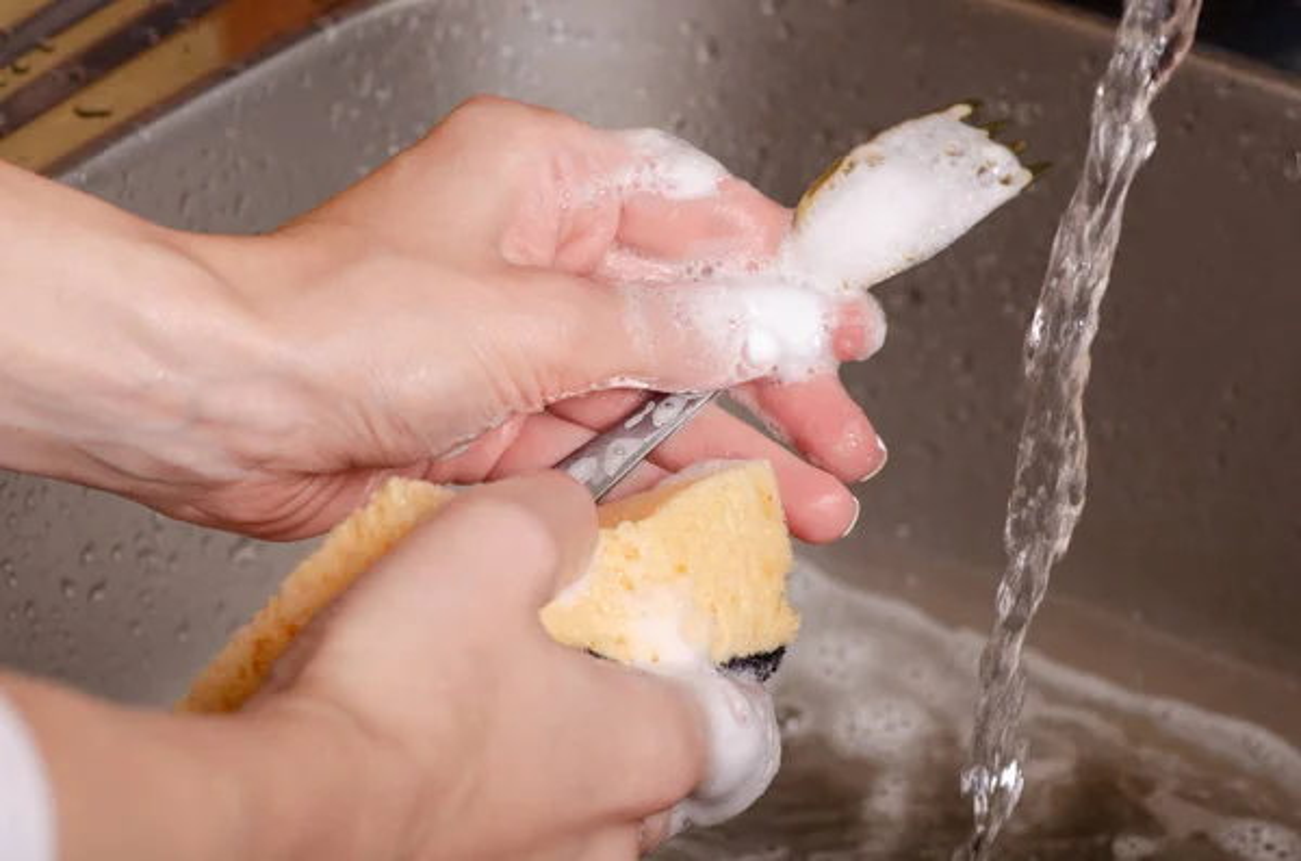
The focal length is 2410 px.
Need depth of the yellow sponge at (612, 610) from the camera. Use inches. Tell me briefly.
Depth: 14.5 inches.
